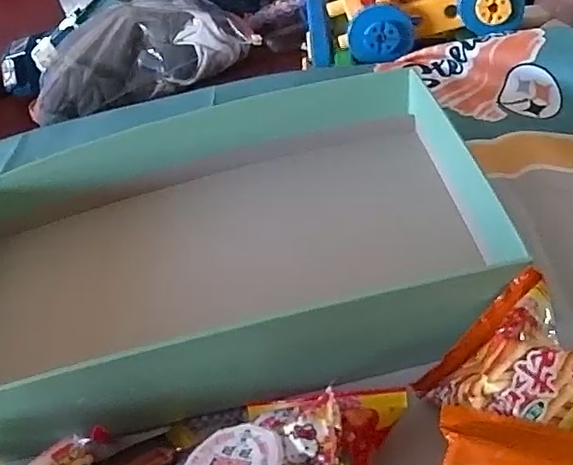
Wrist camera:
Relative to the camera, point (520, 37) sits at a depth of 0.541 meters.
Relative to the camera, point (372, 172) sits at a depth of 0.471 meters.
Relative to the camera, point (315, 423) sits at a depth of 0.254 meters.
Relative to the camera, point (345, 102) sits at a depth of 0.490 meters.
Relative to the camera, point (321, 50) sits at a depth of 0.686 meters.
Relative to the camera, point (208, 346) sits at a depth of 0.298 meters.
